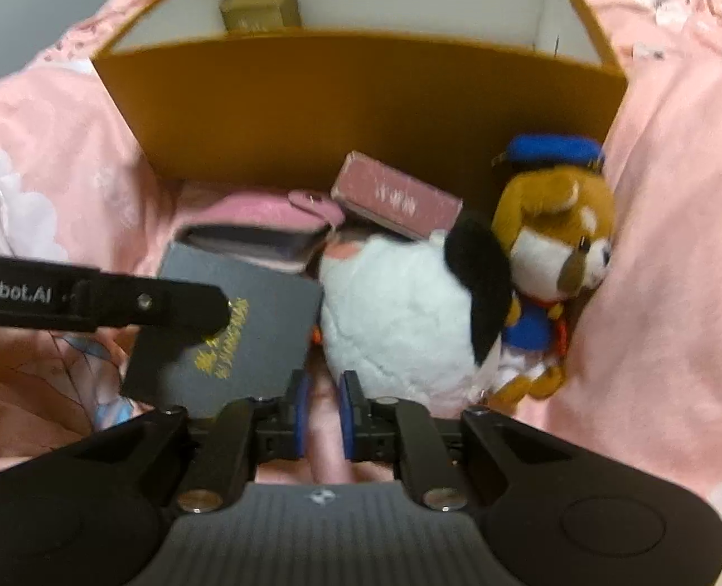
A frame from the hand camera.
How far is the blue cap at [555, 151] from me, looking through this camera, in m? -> 0.161 m.
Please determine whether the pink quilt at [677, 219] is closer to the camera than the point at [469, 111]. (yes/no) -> Yes.
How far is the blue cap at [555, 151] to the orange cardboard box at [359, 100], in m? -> 0.098 m.
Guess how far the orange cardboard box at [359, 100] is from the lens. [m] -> 0.194 m.
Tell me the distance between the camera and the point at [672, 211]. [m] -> 0.144 m.
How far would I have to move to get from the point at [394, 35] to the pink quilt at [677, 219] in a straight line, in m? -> 0.147 m.
